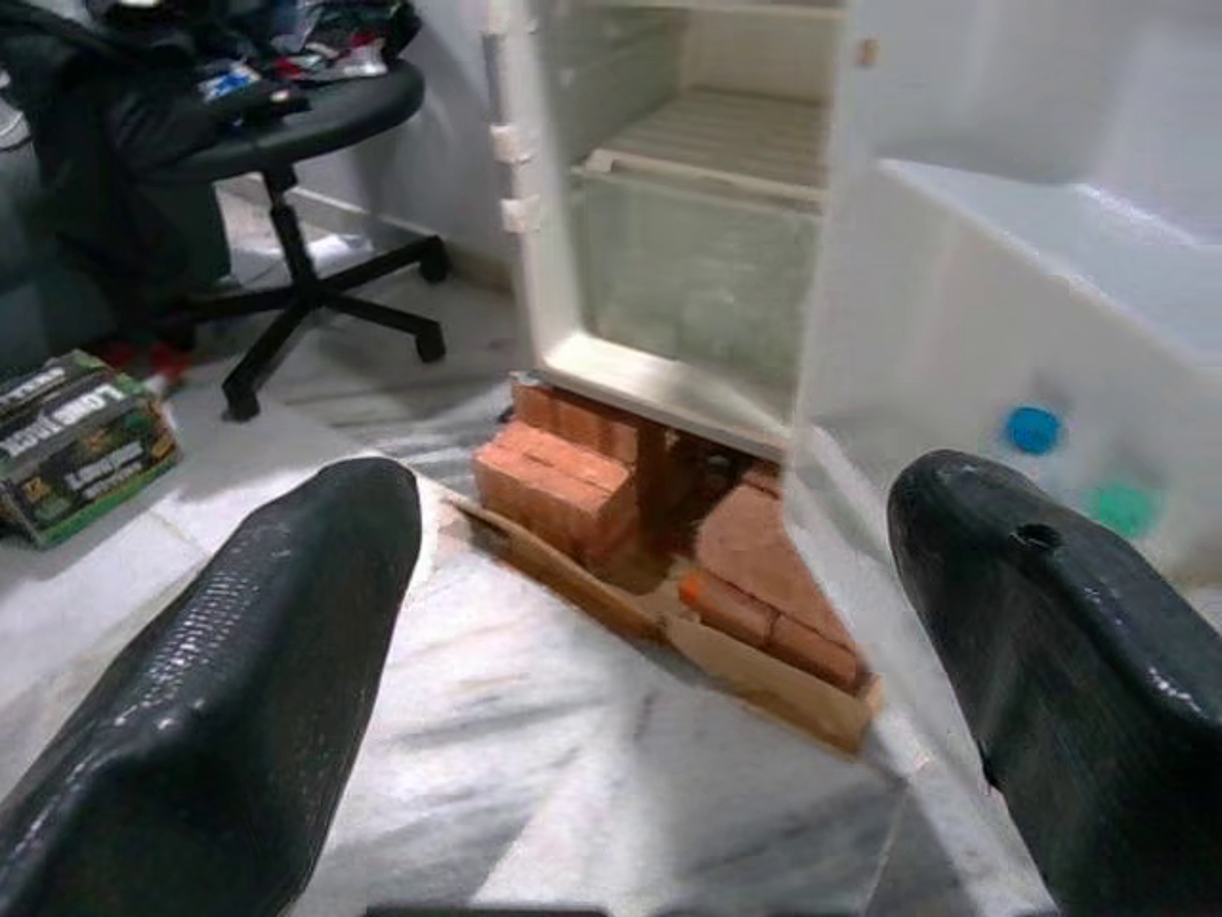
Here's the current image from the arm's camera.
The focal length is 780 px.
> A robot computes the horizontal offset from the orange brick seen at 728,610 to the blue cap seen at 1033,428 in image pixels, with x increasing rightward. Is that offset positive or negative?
positive
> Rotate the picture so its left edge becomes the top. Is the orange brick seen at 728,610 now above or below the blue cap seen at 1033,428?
above
